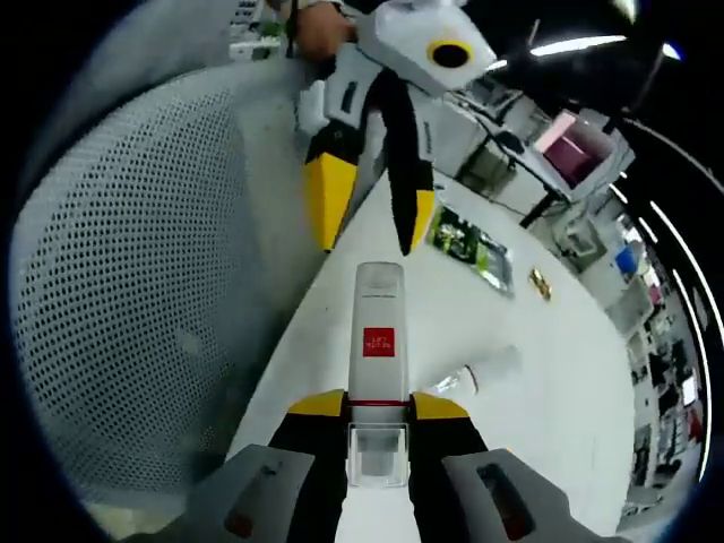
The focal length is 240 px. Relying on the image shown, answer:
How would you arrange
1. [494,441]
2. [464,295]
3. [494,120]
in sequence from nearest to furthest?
[494,441], [464,295], [494,120]

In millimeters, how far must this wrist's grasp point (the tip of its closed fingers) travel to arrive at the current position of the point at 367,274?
62

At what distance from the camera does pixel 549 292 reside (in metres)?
0.375

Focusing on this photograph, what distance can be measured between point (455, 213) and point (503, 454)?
0.366m

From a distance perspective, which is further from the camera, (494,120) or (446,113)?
(446,113)

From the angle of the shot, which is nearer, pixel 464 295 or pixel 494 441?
pixel 494 441

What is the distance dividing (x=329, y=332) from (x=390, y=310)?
84 mm

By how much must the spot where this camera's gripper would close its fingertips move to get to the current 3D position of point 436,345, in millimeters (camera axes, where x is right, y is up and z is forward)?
(45, -3, 89)

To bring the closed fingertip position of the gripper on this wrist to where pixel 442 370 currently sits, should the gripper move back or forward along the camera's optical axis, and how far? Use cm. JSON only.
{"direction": "forward", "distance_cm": 7.8}

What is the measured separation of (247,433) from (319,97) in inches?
8.15

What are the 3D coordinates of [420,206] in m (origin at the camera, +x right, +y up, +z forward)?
(0.029, 0.051, 0.152)

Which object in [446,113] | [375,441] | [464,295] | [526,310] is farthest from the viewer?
[446,113]

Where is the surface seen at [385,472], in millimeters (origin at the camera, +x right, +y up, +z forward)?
(4, -79, 77)

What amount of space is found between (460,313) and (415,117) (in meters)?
0.200

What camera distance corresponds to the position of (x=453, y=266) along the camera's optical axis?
0.289 meters

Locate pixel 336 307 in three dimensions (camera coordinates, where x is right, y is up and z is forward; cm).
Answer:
(-3.3, -2.0, 19.9)

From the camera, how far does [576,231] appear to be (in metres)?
1.982

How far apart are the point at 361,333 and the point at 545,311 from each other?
1.241 ft

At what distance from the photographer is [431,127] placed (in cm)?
14.7

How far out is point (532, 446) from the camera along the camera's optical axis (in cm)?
19.1

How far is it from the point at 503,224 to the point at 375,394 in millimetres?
468

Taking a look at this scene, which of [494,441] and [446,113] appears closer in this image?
[494,441]

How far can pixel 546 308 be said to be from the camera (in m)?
0.347

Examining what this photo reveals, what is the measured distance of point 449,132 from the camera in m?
1.408

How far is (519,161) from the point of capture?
437 mm

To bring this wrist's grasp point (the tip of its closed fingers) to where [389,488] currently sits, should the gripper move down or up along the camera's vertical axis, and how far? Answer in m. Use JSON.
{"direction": "down", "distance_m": 0.032}

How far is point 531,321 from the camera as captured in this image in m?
0.303
